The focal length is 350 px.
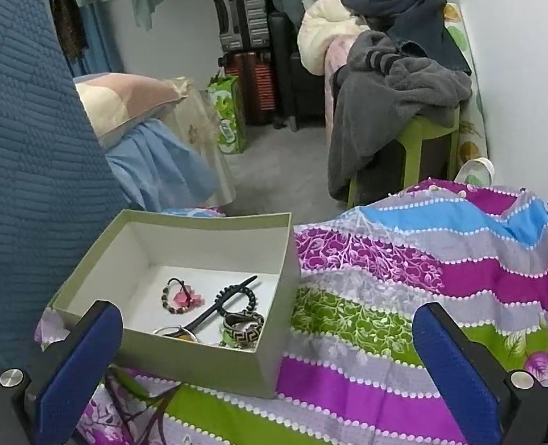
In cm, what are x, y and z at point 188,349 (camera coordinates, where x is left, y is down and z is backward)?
(7.5, 11.3, -28.9)

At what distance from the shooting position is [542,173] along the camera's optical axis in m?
0.570

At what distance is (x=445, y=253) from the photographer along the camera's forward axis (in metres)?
0.459

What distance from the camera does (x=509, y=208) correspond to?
47.7 cm

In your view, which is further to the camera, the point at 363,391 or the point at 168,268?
the point at 168,268

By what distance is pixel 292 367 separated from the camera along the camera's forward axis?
1.187 feet

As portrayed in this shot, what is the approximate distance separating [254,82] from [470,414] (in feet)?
6.019

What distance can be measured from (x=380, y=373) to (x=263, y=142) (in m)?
1.522

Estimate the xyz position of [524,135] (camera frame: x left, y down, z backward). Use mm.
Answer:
(-583, -190, -638)

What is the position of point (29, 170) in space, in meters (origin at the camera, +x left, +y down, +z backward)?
(0.319, -0.063, -0.372)

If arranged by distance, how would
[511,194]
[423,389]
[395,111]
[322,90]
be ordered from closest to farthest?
1. [423,389]
2. [511,194]
3. [395,111]
4. [322,90]

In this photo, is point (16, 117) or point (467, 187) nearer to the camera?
point (16, 117)

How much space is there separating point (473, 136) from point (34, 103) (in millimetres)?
1023

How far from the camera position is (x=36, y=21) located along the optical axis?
0.346 meters

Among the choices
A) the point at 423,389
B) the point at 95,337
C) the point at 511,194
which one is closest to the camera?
the point at 95,337

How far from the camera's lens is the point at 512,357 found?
0.322m

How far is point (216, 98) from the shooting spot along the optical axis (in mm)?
1506

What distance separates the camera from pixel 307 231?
492mm

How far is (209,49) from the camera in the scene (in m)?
2.152

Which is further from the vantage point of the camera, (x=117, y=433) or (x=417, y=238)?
(x=417, y=238)

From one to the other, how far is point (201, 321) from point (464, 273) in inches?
13.98

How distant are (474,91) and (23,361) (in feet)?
3.925

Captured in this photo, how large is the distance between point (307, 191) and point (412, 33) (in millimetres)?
717
